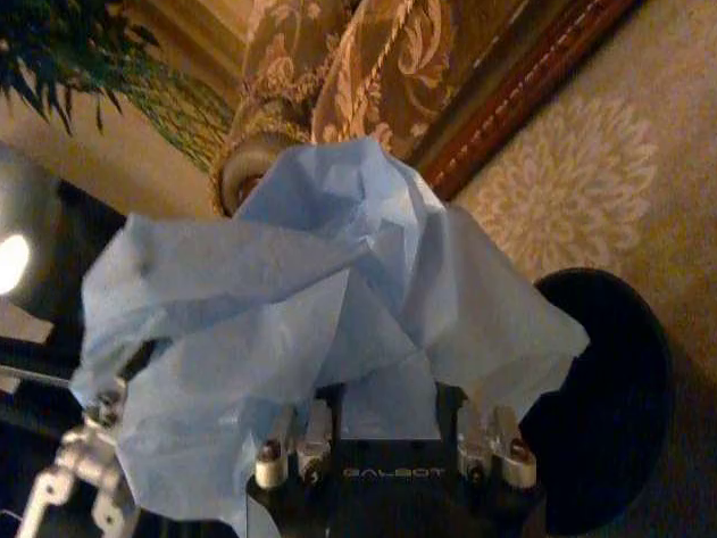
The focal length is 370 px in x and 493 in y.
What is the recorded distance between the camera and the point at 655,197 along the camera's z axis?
0.652 m

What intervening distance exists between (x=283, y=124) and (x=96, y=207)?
68.41 inches

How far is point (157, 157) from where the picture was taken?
2417mm

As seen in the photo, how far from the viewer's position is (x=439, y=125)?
895 mm

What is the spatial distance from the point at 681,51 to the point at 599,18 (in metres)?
0.151

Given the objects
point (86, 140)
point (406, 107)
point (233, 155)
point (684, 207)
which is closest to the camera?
point (684, 207)

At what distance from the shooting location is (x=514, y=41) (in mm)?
784

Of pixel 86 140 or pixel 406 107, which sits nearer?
pixel 406 107

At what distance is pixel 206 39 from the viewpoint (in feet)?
7.905

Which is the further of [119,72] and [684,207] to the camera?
[119,72]

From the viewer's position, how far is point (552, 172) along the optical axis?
0.855 metres

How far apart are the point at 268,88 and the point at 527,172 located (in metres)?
0.687

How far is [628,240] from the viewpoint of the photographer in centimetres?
66.0

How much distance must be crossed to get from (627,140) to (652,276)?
0.237 m

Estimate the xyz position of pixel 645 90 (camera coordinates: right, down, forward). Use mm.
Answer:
(569, -265, 723)

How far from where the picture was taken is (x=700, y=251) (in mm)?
567

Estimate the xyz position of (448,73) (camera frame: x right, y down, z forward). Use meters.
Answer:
(0.184, -0.299, 0.757)

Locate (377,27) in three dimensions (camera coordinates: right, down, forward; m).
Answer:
(0.041, -0.374, 0.768)

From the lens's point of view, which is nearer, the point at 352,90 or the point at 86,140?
the point at 352,90

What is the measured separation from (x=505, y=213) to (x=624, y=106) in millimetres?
293

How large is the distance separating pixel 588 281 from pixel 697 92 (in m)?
0.452

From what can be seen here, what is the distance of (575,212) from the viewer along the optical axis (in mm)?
772

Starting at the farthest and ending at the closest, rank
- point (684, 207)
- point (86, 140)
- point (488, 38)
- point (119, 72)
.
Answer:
point (86, 140) > point (119, 72) > point (488, 38) > point (684, 207)
